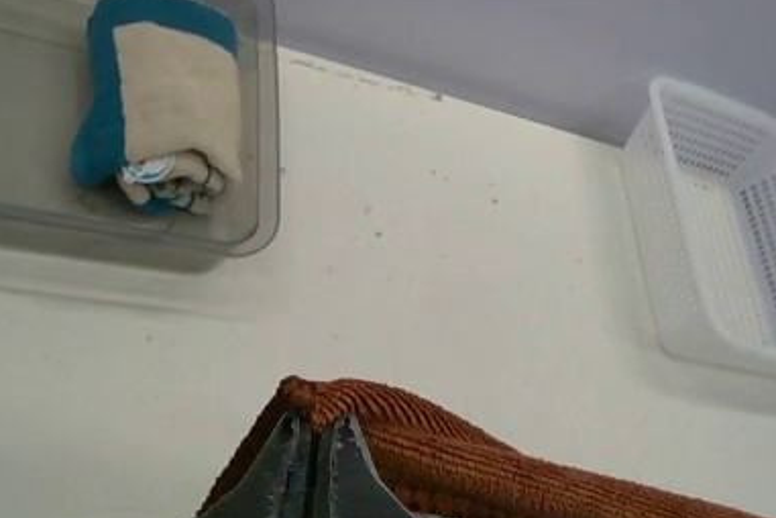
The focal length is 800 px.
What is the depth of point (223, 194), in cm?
64.5
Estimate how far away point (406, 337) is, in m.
0.718
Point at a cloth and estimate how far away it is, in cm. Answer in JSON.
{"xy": [161, 123], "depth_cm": 59.9}
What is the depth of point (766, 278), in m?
0.977
